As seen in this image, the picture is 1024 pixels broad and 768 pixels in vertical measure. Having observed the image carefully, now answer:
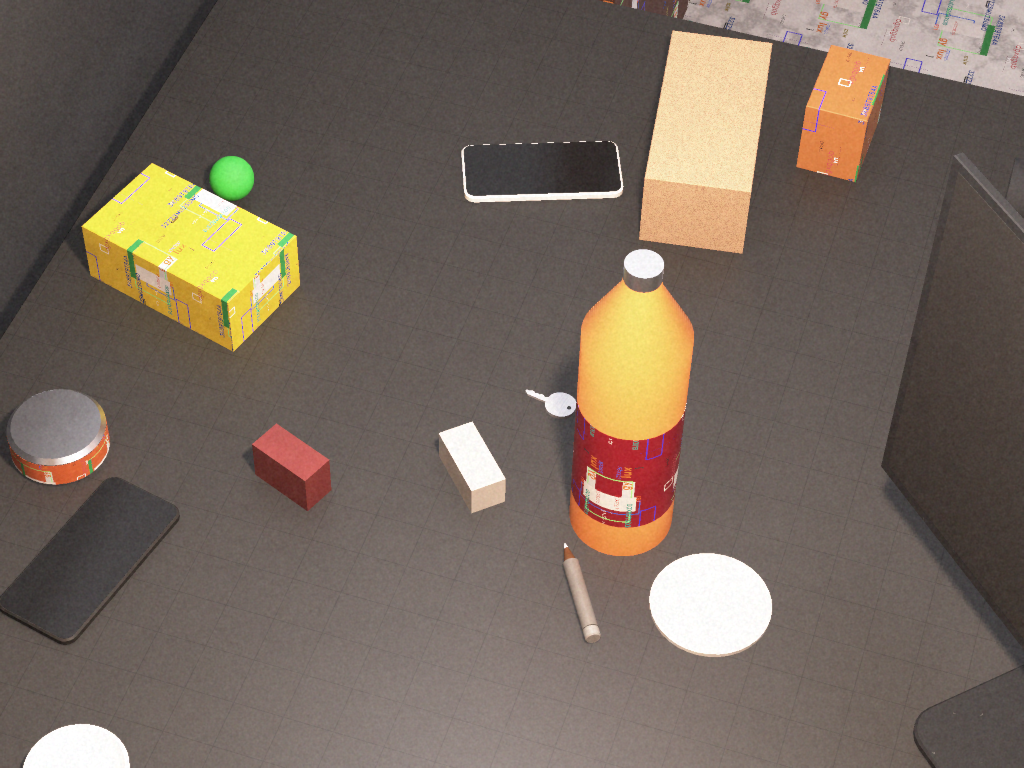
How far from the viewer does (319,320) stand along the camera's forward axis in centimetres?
204.8

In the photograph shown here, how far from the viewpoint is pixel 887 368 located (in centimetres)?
202.4

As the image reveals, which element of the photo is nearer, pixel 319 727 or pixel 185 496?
pixel 319 727

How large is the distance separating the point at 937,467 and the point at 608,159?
1.876ft

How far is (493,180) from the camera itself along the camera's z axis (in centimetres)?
216.0

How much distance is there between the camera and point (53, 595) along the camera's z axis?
183.4 cm

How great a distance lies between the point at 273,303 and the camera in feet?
6.712

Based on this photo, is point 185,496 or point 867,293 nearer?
point 185,496

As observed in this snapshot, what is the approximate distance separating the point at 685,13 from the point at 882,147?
133.2 cm

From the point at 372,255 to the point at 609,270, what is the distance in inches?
8.80

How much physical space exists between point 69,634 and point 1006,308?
0.788 metres

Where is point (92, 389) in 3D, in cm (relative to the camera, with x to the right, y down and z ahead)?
(-37.4, 0.5, 198.9)

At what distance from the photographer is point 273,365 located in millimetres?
2012

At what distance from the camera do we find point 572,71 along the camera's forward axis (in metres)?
2.277

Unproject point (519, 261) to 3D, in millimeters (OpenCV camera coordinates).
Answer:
(7, -115, 2102)

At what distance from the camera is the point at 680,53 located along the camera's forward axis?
2.173 meters

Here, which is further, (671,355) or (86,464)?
(86,464)
